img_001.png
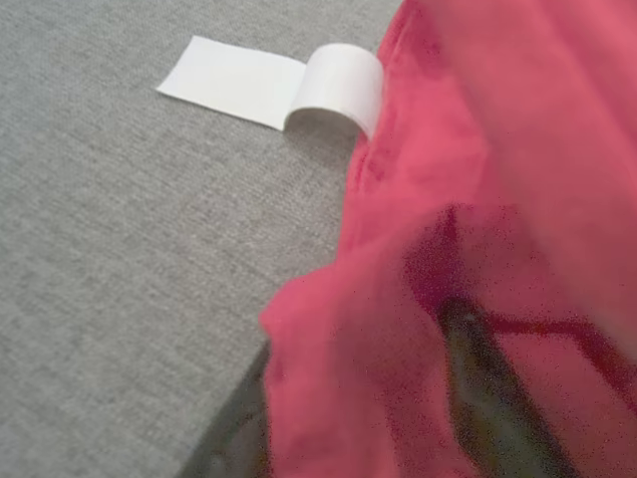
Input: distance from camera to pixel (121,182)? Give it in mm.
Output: 114 mm
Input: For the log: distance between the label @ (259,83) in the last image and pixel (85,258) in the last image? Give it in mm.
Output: 65 mm
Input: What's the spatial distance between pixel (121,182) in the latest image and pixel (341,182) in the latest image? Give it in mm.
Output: 49 mm
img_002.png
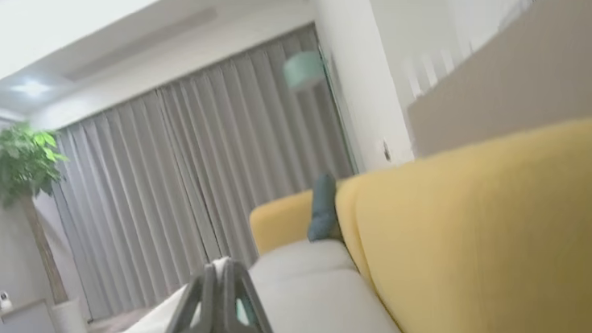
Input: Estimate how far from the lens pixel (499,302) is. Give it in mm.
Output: 464 mm
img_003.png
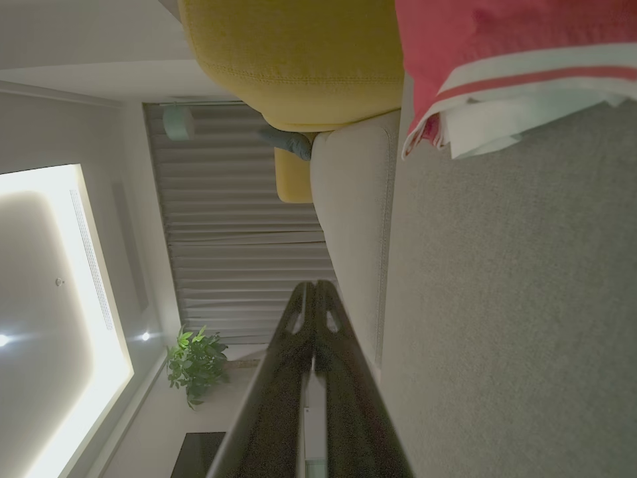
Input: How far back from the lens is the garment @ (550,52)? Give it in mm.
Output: 106 mm
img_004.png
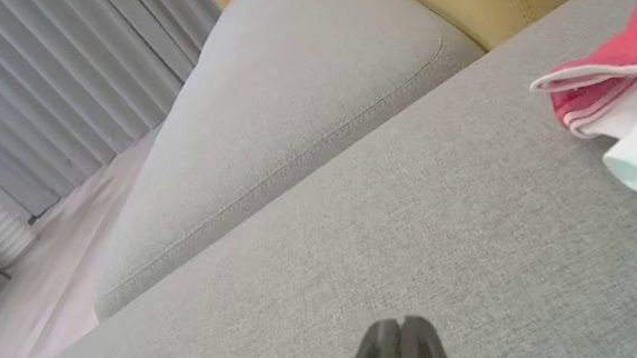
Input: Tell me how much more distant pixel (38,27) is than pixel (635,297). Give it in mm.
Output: 3537 mm
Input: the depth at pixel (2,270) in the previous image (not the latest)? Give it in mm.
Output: 1978 mm
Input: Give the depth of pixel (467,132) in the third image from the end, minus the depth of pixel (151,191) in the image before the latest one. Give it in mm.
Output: -2482 mm
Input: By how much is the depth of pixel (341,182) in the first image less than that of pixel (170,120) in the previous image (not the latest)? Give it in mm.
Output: 2962 mm
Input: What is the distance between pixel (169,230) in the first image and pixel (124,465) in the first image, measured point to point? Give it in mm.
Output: 47 mm
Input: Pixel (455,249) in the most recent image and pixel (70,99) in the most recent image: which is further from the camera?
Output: pixel (70,99) in the most recent image
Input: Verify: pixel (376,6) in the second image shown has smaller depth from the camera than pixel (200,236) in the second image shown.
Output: yes
